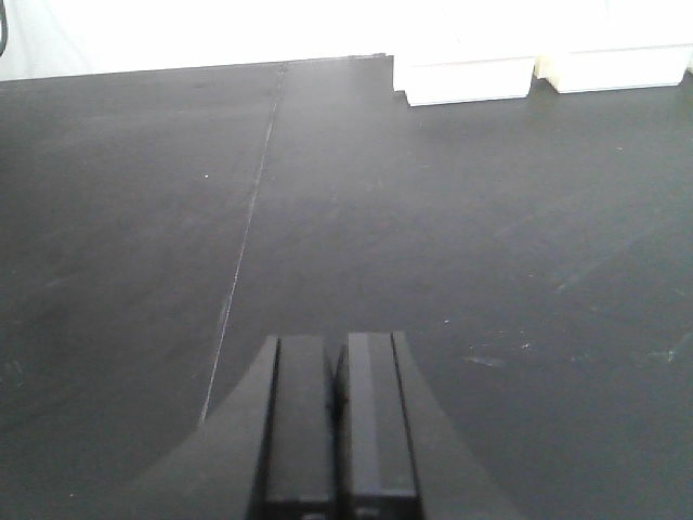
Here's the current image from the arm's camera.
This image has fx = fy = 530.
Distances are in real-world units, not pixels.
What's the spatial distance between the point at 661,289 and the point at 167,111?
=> I'd say 53.1cm.
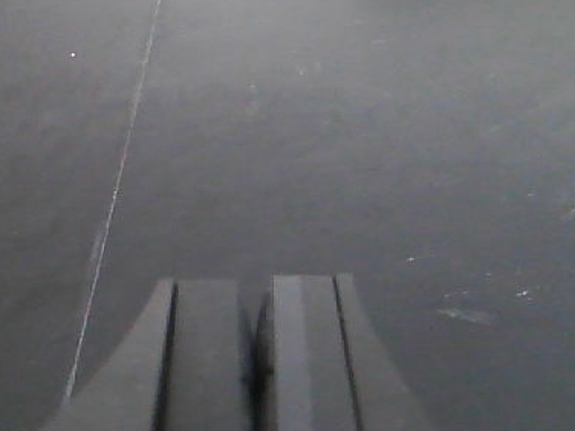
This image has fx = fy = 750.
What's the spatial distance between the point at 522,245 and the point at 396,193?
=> I'd say 6.0cm.
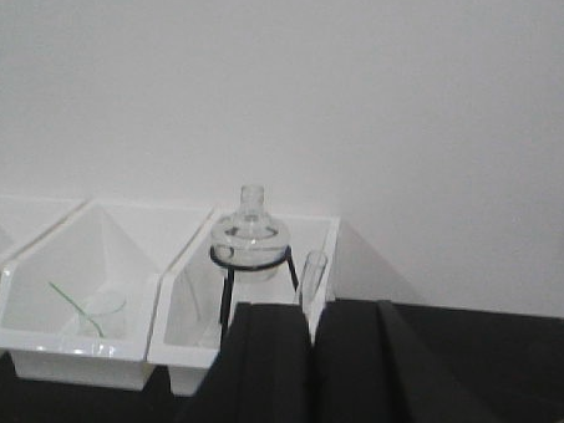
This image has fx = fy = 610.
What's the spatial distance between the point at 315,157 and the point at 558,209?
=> I'd say 28.6cm.
